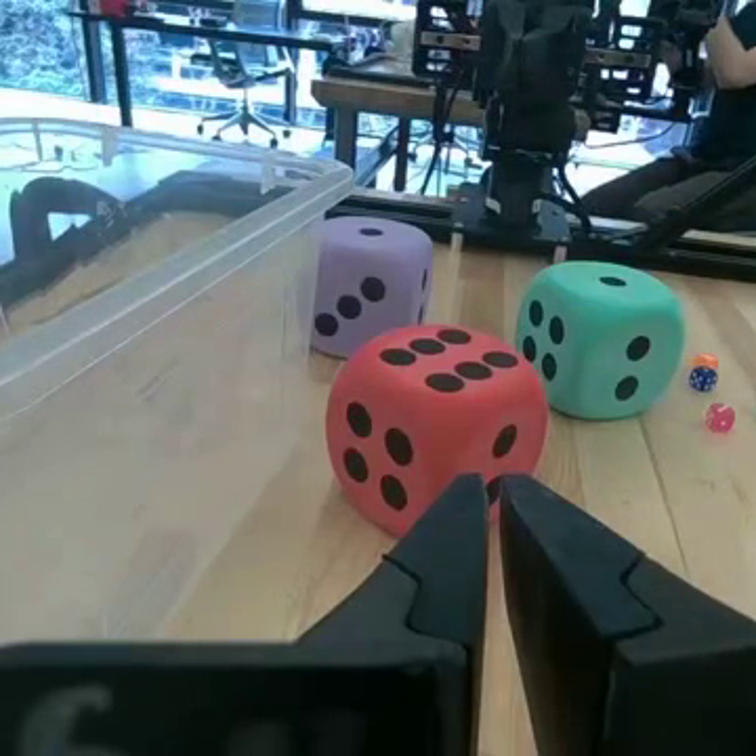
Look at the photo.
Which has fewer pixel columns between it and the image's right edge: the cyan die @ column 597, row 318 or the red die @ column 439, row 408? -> the cyan die
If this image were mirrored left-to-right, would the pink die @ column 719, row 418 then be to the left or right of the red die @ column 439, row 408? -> left
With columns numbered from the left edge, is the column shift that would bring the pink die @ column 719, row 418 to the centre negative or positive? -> negative
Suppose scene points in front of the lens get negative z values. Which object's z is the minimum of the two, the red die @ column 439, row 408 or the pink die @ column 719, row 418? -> the pink die
